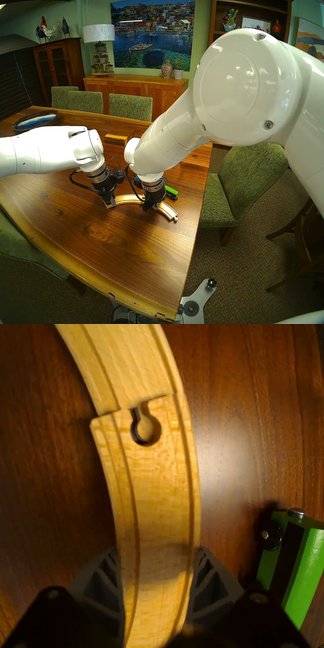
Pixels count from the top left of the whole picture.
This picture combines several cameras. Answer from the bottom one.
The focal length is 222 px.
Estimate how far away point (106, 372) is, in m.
0.091
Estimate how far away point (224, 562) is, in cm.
13.9
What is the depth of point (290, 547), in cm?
11.6
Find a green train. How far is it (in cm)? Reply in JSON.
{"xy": [309, 568], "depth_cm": 10.8}
